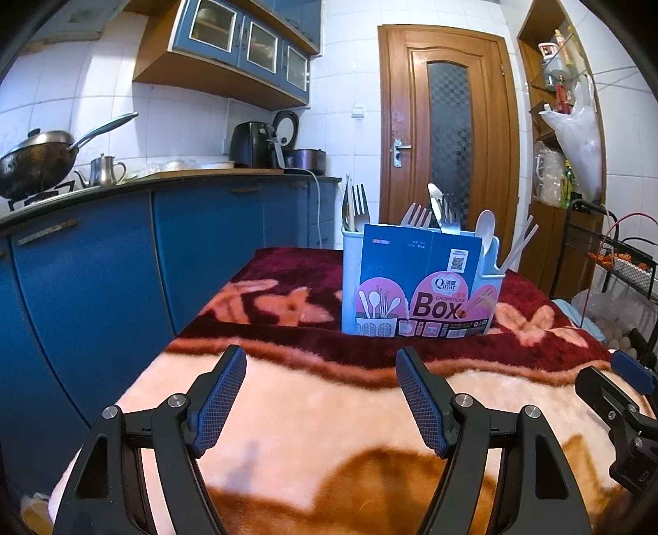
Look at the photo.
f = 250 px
the point at (374, 91) z distance from camera	123.8 cm
sensor-to-point at (253, 336) distance	25.6 cm
the point at (300, 348) distance from lens	24.1 cm
point-to-point distance the point at (253, 336)–the point at (374, 91)	163.2 cm
the point at (522, 324) → the point at (300, 348) length	32.8 cm
depth diff the point at (522, 324) - the point at (350, 386)	9.9 cm
measured depth of the point at (291, 360)	22.5 cm
